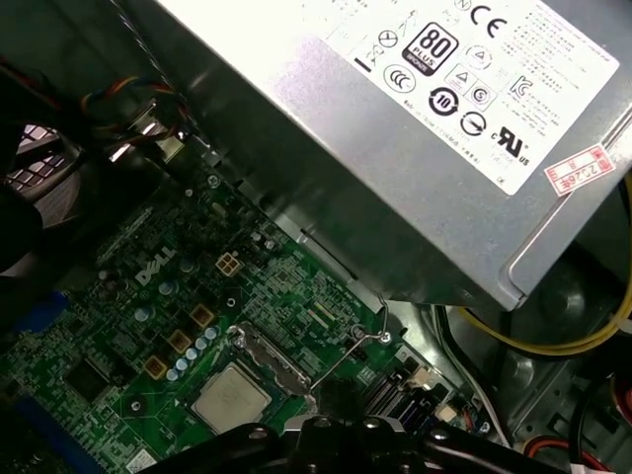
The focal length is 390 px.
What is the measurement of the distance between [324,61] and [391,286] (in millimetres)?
104

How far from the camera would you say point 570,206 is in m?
0.085

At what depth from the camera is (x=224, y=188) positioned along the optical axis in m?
0.230

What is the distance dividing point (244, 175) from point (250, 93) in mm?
139

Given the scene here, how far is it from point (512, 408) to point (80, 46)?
273mm

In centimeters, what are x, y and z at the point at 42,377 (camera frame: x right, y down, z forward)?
(-15.0, 7.5, 21.2)

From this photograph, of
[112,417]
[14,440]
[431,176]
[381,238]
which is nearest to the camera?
[431,176]

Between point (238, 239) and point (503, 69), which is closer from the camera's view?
point (503, 69)

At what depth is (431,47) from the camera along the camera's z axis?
89 mm

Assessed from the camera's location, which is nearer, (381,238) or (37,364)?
(381,238)

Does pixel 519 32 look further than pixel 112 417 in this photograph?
No

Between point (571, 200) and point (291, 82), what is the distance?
0.221ft

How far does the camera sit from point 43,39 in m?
0.128

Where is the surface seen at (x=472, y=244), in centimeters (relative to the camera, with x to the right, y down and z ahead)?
(3.3, 0.1, 8.4)

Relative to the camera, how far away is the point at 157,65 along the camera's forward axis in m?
0.150

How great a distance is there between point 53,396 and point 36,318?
0.147ft

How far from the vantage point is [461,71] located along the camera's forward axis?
3.49 inches

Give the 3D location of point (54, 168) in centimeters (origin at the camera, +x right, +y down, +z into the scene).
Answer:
(-10.7, -3.0, 15.8)

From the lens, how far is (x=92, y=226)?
17.0 cm

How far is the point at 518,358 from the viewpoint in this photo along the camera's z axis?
0.754 feet

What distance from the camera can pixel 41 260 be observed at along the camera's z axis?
165 mm

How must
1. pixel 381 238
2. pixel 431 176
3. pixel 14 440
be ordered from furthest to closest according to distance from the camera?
pixel 14 440, pixel 381 238, pixel 431 176

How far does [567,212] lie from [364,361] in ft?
0.503
